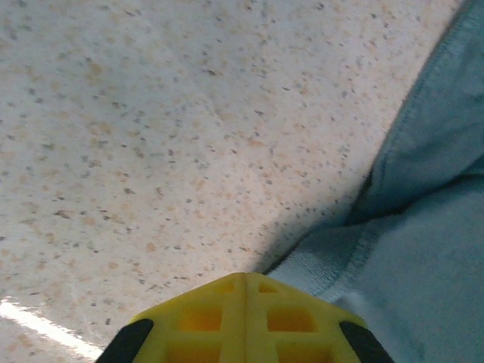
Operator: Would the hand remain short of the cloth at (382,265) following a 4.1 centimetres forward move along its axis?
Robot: Yes
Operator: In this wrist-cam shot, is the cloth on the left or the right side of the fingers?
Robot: Right, judging by the image.
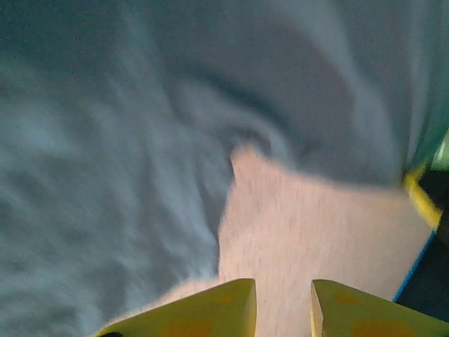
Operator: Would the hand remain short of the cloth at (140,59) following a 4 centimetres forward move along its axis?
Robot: Yes
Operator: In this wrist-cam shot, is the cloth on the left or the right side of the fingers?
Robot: Left, judging by the image.
